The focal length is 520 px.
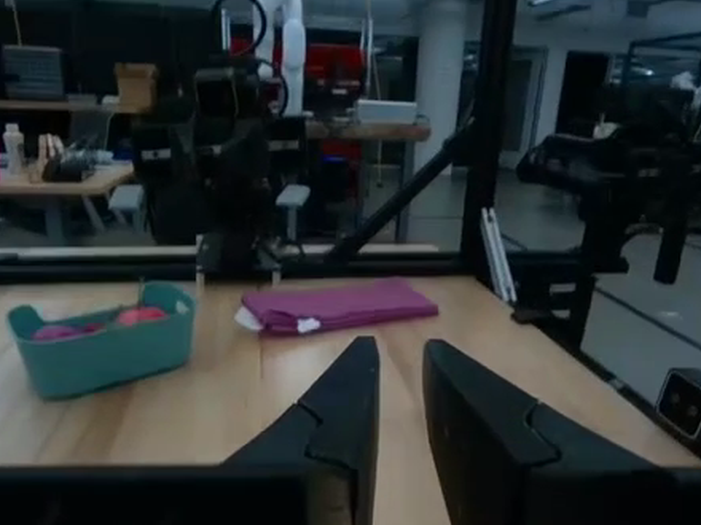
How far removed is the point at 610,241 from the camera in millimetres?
853

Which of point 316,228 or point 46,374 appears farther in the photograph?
point 316,228

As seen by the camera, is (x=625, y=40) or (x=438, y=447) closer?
(x=438, y=447)

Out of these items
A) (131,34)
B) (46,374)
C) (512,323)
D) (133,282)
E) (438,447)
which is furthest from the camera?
(131,34)

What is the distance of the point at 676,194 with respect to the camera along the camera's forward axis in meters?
0.71

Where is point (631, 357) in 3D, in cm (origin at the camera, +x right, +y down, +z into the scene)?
(132.3, 44.7, 239.6)

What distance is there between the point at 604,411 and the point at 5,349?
580 millimetres

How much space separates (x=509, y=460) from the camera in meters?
0.06

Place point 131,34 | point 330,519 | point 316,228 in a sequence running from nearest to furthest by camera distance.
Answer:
1. point 330,519
2. point 316,228
3. point 131,34

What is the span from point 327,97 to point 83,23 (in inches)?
94.59

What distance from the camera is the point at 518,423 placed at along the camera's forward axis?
0.07 m

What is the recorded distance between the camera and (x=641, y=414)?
1.476ft

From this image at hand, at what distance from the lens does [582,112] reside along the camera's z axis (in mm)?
4722

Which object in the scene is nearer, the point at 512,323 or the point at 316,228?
the point at 512,323

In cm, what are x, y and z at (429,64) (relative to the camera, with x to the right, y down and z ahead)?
(69.1, -173.4, 455.2)

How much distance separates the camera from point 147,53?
13.569ft

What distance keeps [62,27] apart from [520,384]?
474.0 cm

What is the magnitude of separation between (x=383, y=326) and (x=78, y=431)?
33.4 cm

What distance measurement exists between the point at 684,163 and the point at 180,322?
67.8 cm

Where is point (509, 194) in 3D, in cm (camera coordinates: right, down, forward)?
(136.8, -58.1, 446.0)

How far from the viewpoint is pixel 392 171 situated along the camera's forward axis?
3470mm

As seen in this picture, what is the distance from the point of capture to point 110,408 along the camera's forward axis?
42.4cm

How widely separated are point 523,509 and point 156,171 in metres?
0.59
